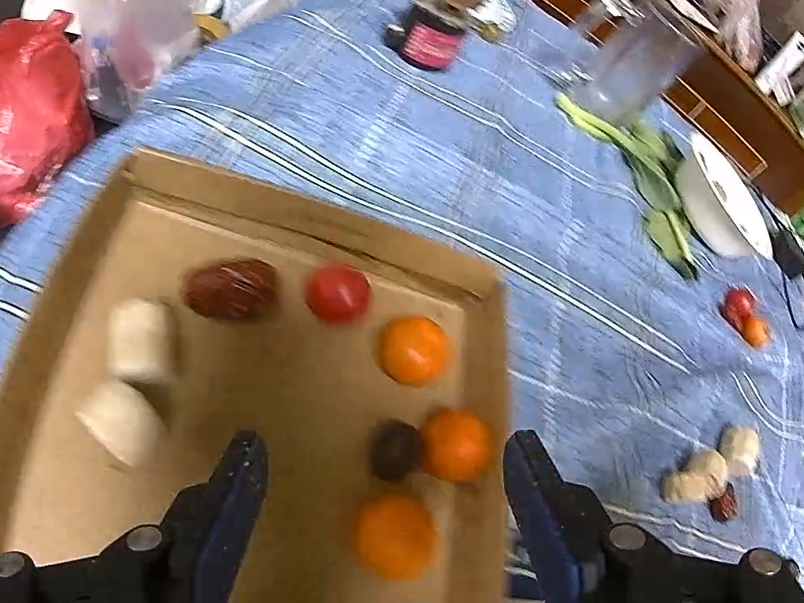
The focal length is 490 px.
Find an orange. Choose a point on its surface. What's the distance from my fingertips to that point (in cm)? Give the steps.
Where the fingertips would meet: pixel (385, 439), depth ≈ 13.1 cm
Orange: pixel (414, 349), depth ≈ 22.9 cm
Ahead = object depth − fingertip depth = 22.9 − 13.1 = 9.8 cm
Right of the fingertips ≈ 1.3 cm
Down from the fingertips ≈ -1.7 cm
Distance = √(ahead² + right² + down²) = √(9.8² + 1.3² + (-1.7)²) = 10.0 cm
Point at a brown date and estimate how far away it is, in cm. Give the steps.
Pixel: (231, 290)
Edges: (231, 259), (231, 322)
Apparent size = 322 − 259 = 63 px
Actual size ≈ 2.8 cm
Distance from the camera = focal length × actual size / apparent size = 490 × 2.8 / 63 = 21.8 cm
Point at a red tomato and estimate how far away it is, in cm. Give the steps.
Pixel: (338, 292)
Edges: (304, 286), (370, 302)
Apparent size = √((370 − 304)² + (302 − 286)²) = 68 px
Actual size ≈ 3.2 cm
Distance from the camera = focal length × actual size / apparent size = 490 × 3.2 / 68 = 23.1 cm
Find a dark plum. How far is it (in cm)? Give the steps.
Pixel: (395, 449)
Edges: (368, 451), (423, 451)
Apparent size = 423 − 368 = 55 px
Actual size ≈ 2.4 cm
Distance from the camera = focal length × actual size / apparent size = 490 × 2.4 / 55 = 21.4 cm
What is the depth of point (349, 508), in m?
0.204
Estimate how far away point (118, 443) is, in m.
0.156
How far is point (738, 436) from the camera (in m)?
0.300
